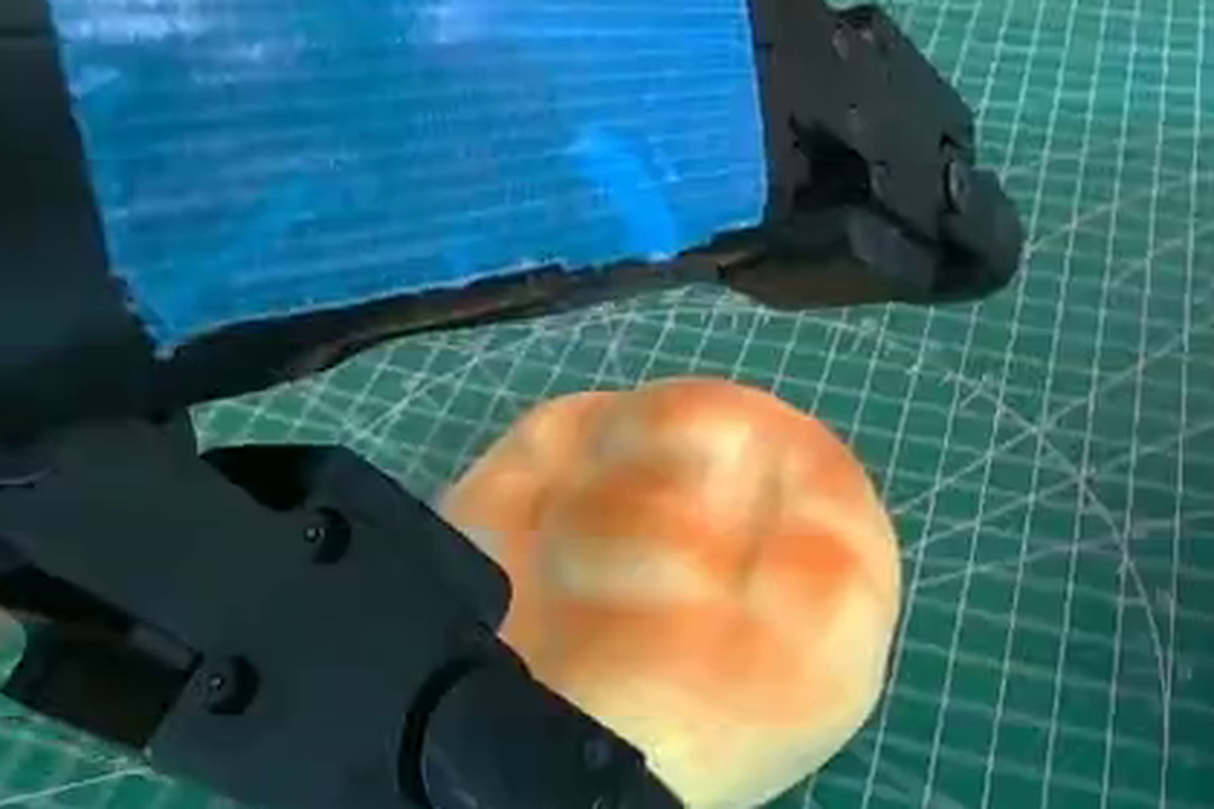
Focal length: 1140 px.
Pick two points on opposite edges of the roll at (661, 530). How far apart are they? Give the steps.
Real size ≈ 7.6 cm
Edges: (537, 406), (859, 728)
Size in pixels = √((859 − 537)² + (728 − 406)²) = 455 px
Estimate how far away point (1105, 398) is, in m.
0.243
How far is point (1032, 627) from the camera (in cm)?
20.9
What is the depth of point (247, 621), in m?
0.077
